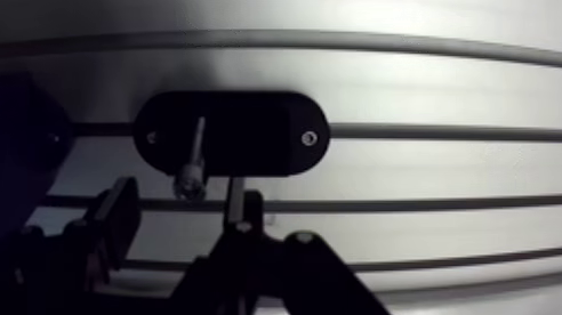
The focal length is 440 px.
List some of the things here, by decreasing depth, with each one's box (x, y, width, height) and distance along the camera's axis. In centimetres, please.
1. black oval plate: [133, 91, 197, 86]; 22.6 cm
2. metal bolt: [174, 116, 32, 85]; 19.1 cm

